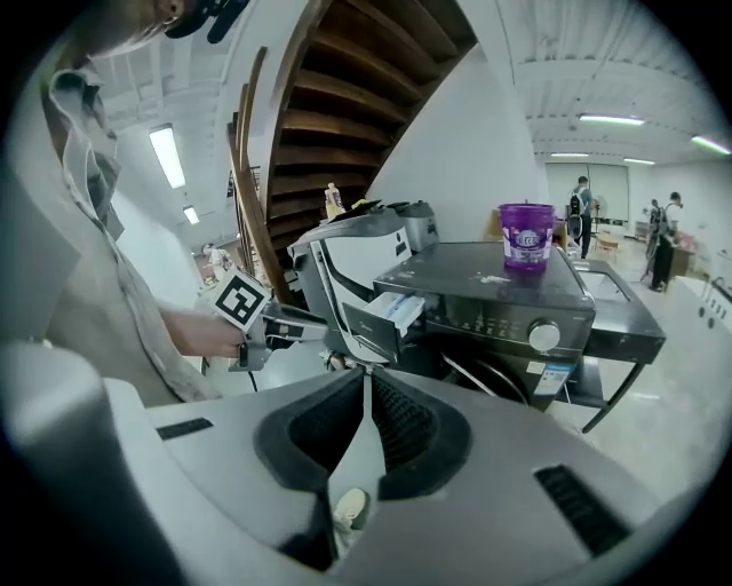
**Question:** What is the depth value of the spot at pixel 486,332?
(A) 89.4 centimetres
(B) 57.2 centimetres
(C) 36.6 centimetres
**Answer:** (C) 36.6 centimetres

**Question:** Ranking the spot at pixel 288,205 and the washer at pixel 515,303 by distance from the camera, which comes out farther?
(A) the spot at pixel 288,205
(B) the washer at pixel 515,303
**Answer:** (A) the spot at pixel 288,205

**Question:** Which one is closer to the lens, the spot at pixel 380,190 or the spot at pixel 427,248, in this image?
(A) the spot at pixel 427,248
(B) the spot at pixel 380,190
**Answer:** (A) the spot at pixel 427,248

